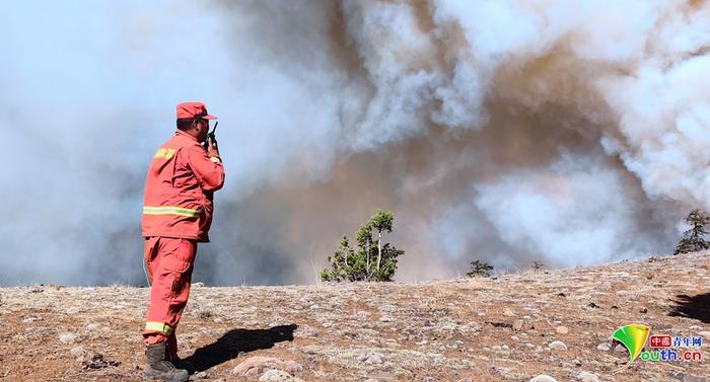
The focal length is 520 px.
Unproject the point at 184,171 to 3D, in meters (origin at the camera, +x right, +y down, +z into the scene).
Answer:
(-1.59, -0.18, 4.86)

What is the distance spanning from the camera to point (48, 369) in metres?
4.72

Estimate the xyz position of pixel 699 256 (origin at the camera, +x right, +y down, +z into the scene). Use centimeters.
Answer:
(948, 182, 1438)

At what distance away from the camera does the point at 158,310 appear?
14.9 feet

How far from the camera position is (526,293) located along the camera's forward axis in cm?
1009

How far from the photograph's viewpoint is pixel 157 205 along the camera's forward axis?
4.81 metres

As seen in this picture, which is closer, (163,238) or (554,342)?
(163,238)

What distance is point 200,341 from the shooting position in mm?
6016

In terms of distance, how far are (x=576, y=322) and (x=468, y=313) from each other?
4.98 feet

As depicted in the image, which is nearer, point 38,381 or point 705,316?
point 38,381

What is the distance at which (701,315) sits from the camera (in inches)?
316

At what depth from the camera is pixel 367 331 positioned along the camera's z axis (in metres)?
6.71

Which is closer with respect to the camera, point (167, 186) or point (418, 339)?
point (167, 186)

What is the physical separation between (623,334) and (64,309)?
24.4 ft

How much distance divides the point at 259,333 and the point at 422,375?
248 centimetres

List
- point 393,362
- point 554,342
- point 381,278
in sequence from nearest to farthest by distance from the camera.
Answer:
point 393,362, point 554,342, point 381,278

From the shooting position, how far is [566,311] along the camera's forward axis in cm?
815

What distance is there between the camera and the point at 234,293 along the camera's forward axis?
967 cm

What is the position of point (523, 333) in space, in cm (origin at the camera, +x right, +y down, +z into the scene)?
(219, 185, 677)

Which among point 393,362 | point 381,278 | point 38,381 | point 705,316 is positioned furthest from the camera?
point 381,278

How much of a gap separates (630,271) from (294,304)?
8631 mm

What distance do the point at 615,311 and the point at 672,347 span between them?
6.57 feet

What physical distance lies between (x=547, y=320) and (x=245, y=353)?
4.35 metres
